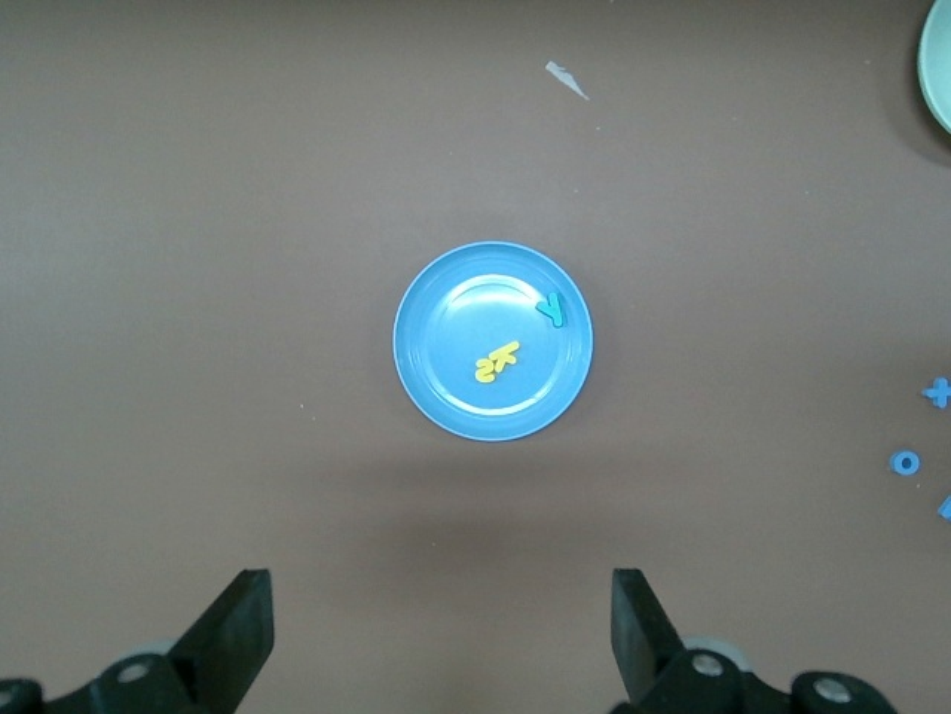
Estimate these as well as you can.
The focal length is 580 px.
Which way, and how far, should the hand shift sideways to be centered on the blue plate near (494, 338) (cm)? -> 2.4 cm right.
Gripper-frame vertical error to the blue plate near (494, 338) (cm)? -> 5.0 cm up.
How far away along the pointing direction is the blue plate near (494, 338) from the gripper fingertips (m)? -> 0.432 m.
